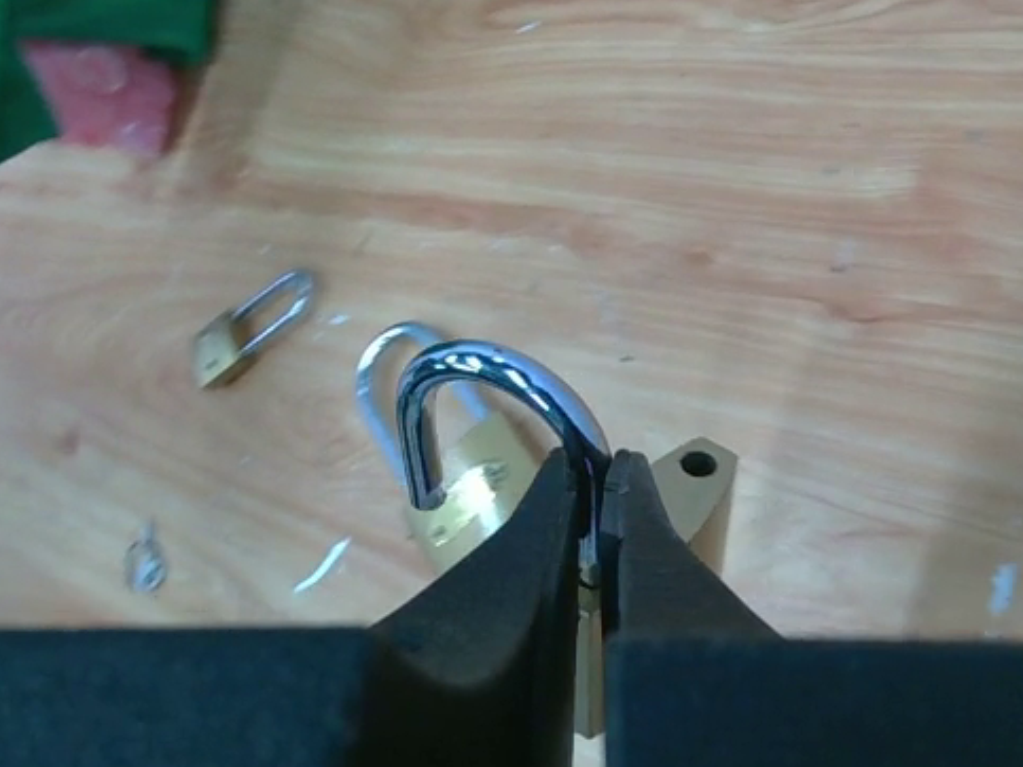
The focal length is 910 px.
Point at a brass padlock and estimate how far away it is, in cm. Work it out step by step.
Pixel: (227, 348)
Endpoints: (196, 376), (304, 272)
Size in the image = √((304 - 196)² + (376 - 272)²) = 150 px
Actual size ≈ 7.1 cm
Depth = focal length · actual size / size in the image = 910 · 7.1 / 150 = 43.1 cm
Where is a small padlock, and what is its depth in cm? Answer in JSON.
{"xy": [488, 462], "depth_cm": 32.6}
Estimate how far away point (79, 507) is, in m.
0.466
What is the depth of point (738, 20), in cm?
33.7
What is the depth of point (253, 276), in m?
0.440
